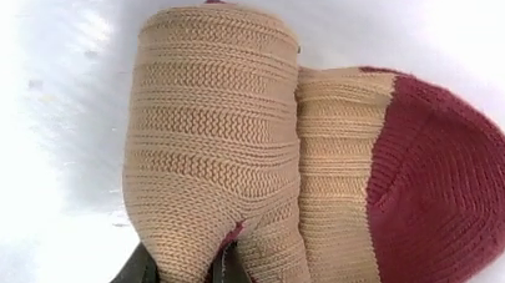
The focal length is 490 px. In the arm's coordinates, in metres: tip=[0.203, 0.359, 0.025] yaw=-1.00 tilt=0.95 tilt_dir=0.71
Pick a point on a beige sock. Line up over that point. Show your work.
Beige sock: at (212, 148)
Going straight down, the gripper lands at: (201, 248)
Error right in the image ≈ 0.013 m
Error up in the image ≈ 0.026 m
Image right, in the arm's axes = (cos(yaw), sin(yaw)) = (cos(-1.00), sin(-1.00)) = (0.540, -0.841)
Image up, in the arm's axes = (-sin(yaw), cos(yaw)) = (0.841, 0.540)
Move = error right · image right + error up · image up = 0.013 · (0.540, -0.841) + 0.026 · (0.841, 0.540) = (0.029, 0.003) m
Goal = tip + move = (0.203, 0.359) + (0.029, 0.003) = (0.232, 0.362) m
Length of the move = √(0.029² + 0.003²) = 0.029 m
Lined up before the move (within 0.02 m)? 0.029 ≥ 0.02, so no
